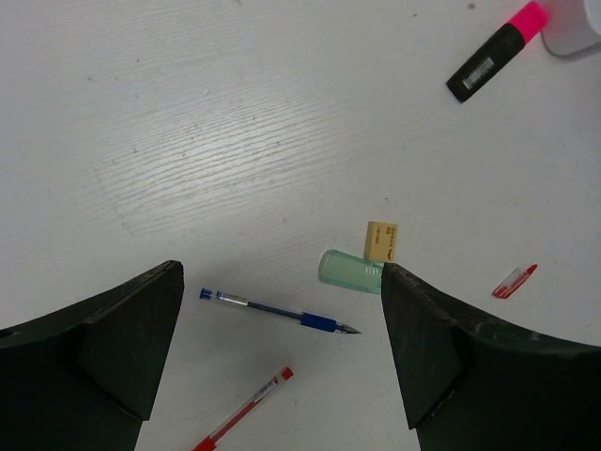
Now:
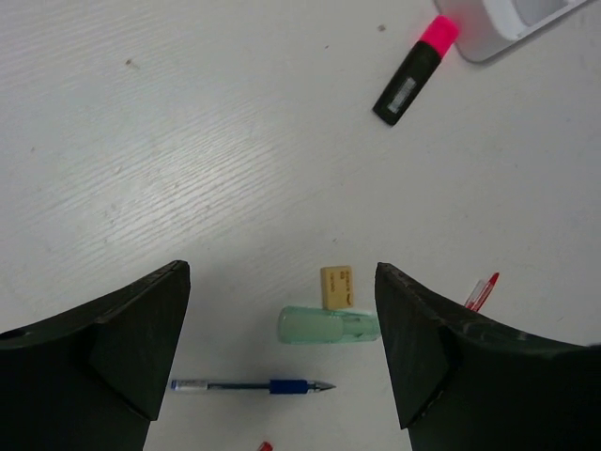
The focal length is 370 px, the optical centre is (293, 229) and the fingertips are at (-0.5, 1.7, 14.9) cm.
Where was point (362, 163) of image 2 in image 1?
[426, 132]
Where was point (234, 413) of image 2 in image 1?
[265, 334]
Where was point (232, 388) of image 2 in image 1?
[268, 311]
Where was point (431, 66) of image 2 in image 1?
[513, 50]
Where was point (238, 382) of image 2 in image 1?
[274, 307]
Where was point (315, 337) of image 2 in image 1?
[352, 283]
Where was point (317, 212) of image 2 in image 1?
[376, 169]
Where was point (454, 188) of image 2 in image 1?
[509, 174]
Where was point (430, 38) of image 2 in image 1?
[518, 23]
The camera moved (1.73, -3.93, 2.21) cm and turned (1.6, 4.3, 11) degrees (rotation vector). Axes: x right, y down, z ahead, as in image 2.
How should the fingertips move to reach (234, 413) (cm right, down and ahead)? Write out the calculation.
In image 1: (265, 334)
Lens distortion: small
With the camera's turn undone = (265, 334) rotated by (-1.6, -4.3, -11) degrees = (259, 352)
Shift in y = 352 − 413 = -61 px
Pixels from centre = 352 − 229 = 123 px
Depth = (focal length × move down − pixels from centre × move ahead) / shift = (370 × (-3.93) − 123 × 2.21) / (-61) = (-1454.1 − 271.83) / (-61) = -1725.93 / (-61) = 28.3 cm
Right of the camera ≈ -4.6 cm
Down from the camera ≈ 14.3 cm
From the fingertips = (right, down, depth) − fingertips = (-4.6, 14.3, 28.3) − (-0.5, 1.7, 14.9) = (-4.1, 12.6, 13.4) cm
Between the fingers? no
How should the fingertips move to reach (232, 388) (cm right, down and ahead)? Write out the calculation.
In image 1: (268, 311)
Lens distortion: small
With the camera's turn undone = (268, 311) rotated by (-1.6, -4.3, -11) degrees = (257, 328)
Shift in y = 328 − 388 = -60 px
Pixels from centre = 328 − 229 = 99 px
Depth = (focal length × move down − pixels from centre × move ahead) / shift = (370 × (-3.93) − 99 × 2.21) / (-60) = (-1454.1 − 218.79) / (-60) = -1672.89 / (-60) = 27.9 cm
Right of the camera ≈ -4.6 cm
Down from the camera ≈ 12.1 cm
From the fingertips = (right, down, depth) − fingertips = (-4.6, 12.1, 27.9) − (-0.5, 1.7, 14.9) = (-4.1, 10.4, 13.0) cm
Between the fingers? no
